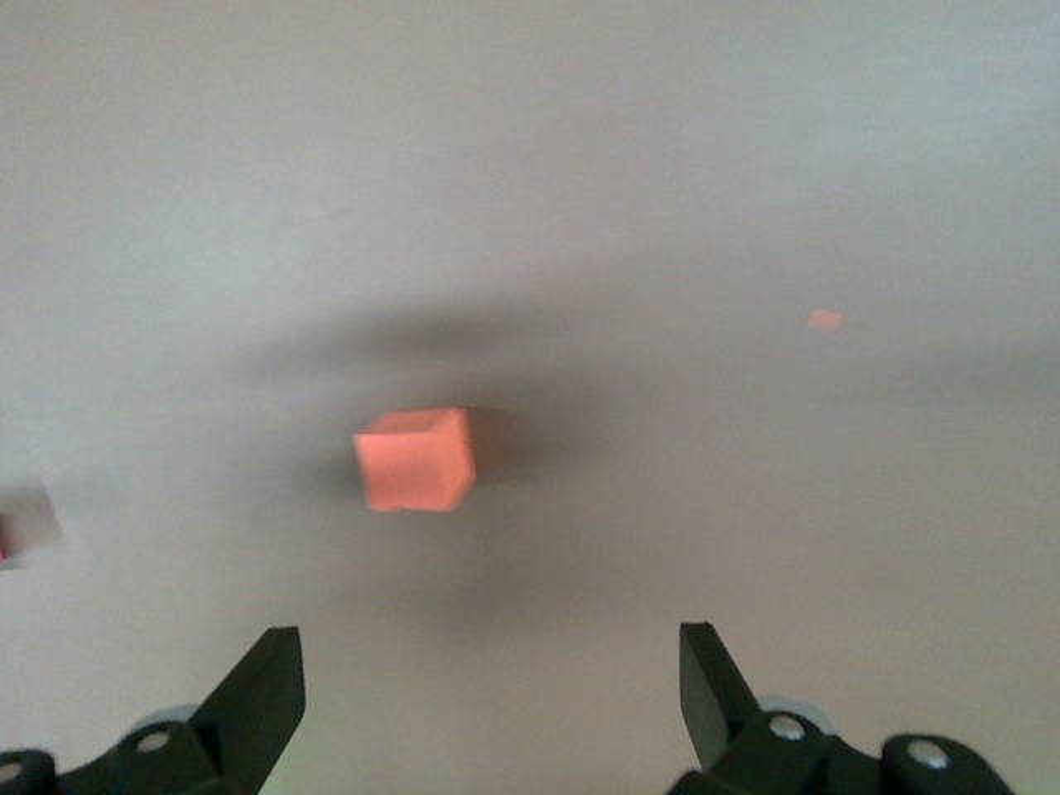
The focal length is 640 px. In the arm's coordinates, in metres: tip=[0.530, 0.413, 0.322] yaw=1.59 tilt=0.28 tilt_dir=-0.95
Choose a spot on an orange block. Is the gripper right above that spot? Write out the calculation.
Orange block: pixel (413, 461)
Going straight down, the gripper lands at: (617, 364)
Error right in the image ~ -0.126 m
Error up in the image ~ -0.053 m
Image right, in the arm's axes = (cos(yaw), sin(yaw)) = (cos(1.59), sin(1.59)) = (-0.019, 1.000)
Image up, in the arm's axes = (-sin(yaw), cos(yaw)) = (-1.000, -0.019)
Move = error right * image right + error up * image up = -0.126 * (-0.019, 1.000) + (-0.053) * (-1.000, -0.019) = (0.055, -0.125) m
New position = tip + move = (0.530, 0.413) + (0.055, -0.125) = (0.585, 0.288) m
Length of the move = sqrt(0.055**2 + (-0.125)**2) = 0.137 m
Lined up (within 0.02 m)? 0.137 >= 0.02, so no
